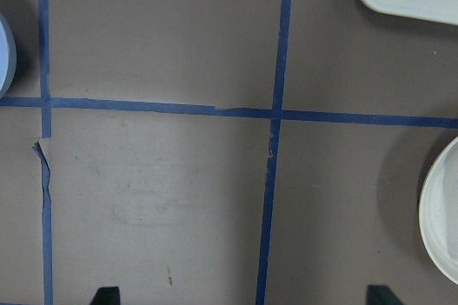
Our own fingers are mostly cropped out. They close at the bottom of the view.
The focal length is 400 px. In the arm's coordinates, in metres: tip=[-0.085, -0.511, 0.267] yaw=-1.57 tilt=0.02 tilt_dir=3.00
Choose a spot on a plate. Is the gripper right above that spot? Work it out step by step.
Plate: at (441, 219)
Going straight down, the gripper lands at: (222, 170)
Gap right in the image ≈ 0.237 m
Gap up in the image ≈ -0.057 m
Image right, in the arm's axes = (cos(yaw), sin(yaw)) = (cos(-1.57), sin(-1.57)) = (0.001, -1.000)
Image up, in the arm's axes = (-sin(yaw), cos(yaw)) = (1.000, 0.001)
Move = gap right × image right + gap up × image up = 0.237 × (0.001, -1.000) + (-0.057) × (1.000, 0.001) = (-0.057, -0.237) m
Target = tip + move = (-0.085, -0.511) + (-0.057, -0.237) = (-0.142, -0.748) m
Length of the move = √((-0.057)² + (-0.237)²) = 0.244 m
Lined up (within 0.02 m)? 0.244 ≥ 0.02, so no
